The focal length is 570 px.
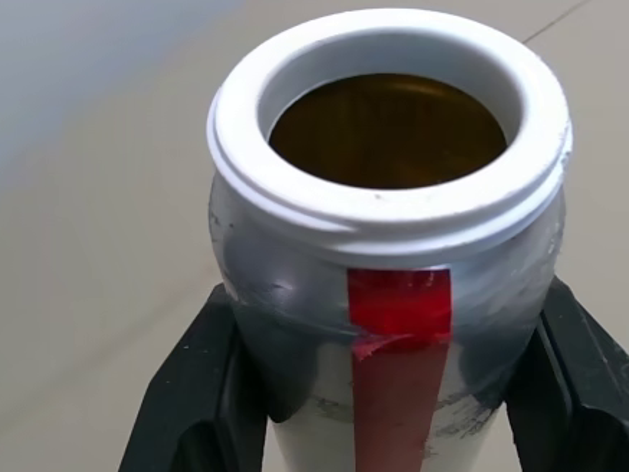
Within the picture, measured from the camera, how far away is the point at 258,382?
0.100 m

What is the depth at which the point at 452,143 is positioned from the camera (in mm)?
90

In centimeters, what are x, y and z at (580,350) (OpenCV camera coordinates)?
(4.0, 1.7, 8.3)

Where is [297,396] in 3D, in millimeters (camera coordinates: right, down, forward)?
(-3, 25, 89)

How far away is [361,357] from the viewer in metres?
0.073

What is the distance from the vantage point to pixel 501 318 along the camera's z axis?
7.3 centimetres

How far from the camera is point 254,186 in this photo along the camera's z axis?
67 mm

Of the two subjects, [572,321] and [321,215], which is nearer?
[321,215]

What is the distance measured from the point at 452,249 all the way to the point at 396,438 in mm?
40

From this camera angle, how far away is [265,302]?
0.245 ft

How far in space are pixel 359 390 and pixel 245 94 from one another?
4.4cm

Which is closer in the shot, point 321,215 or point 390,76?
point 321,215

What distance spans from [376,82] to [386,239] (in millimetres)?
38

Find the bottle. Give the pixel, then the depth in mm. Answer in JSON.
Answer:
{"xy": [390, 241], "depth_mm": 63}

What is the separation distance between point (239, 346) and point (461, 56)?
56 millimetres

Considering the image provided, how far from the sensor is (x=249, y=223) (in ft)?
0.232

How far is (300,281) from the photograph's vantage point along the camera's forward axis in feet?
0.228
